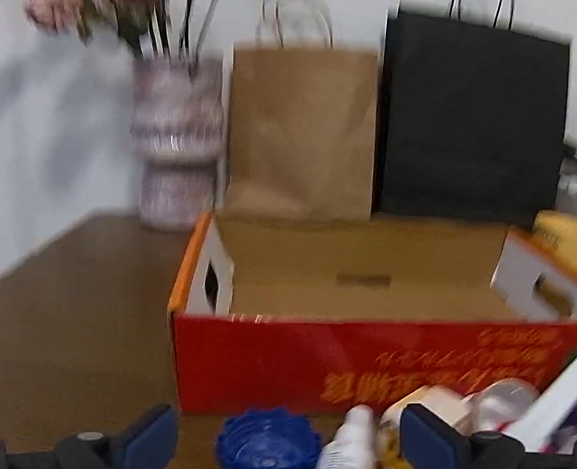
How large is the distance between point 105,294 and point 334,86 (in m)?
0.404

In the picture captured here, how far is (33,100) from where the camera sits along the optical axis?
72.1 cm

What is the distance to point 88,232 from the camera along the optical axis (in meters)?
0.623

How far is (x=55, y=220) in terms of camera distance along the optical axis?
78.1cm

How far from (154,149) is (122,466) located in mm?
555

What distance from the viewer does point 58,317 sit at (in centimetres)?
38.6

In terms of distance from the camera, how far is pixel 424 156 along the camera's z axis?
60.6 centimetres

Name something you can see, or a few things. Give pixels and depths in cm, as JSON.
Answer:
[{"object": "blue ridged lid", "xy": [270, 450], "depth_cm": 22.6}, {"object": "open red cardboard box", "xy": [395, 367], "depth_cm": 27.4}]

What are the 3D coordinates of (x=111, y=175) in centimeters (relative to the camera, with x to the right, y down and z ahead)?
(-29.2, -10.4, 75.4)

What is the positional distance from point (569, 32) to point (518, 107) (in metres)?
0.231

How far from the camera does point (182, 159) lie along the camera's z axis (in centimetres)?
61.7

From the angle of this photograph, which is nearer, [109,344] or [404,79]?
[109,344]

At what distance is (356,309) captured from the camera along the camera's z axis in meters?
0.436

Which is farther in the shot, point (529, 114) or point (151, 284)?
point (529, 114)

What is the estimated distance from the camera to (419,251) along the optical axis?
0.495 metres

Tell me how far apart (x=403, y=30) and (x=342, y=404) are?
483mm

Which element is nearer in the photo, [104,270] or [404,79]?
[104,270]

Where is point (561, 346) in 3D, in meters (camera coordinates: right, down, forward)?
(0.185, 0.071, 0.280)
